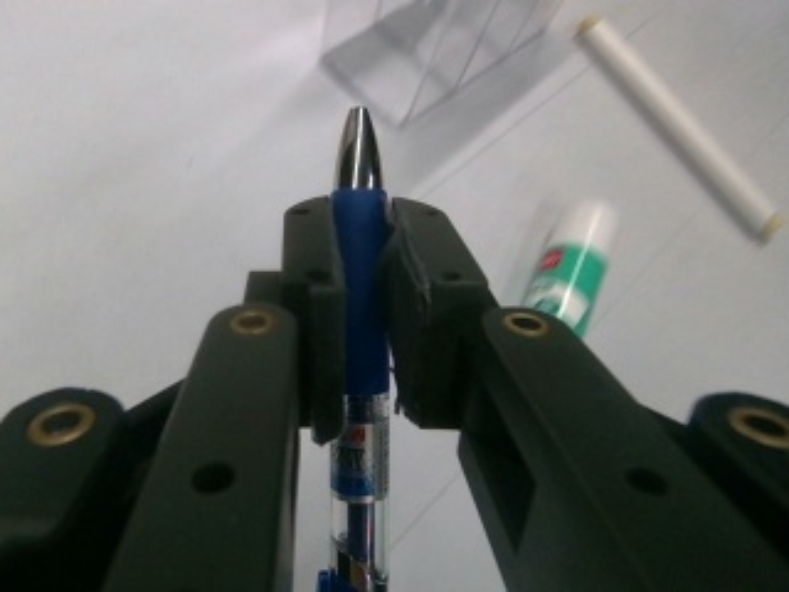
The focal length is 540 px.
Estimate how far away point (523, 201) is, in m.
0.25
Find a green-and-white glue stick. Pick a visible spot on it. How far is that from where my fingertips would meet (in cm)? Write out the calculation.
Where the fingertips would meet: pixel (346, 273), depth ≈ 10.8 cm
Green-and-white glue stick: pixel (570, 267), depth ≈ 21.0 cm
Ahead = object depth - fingertip depth = 21.0 - 10.8 = 10.2 cm
Right of the fingertips ≈ 9.3 cm
Down from the fingertips ≈ -0.7 cm
Total distance = √(ahead² + right² + down²) = √(10.2² + 9.3² + (-0.7)²) = 13.8 cm
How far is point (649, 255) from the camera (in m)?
0.25
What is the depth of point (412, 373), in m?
0.09
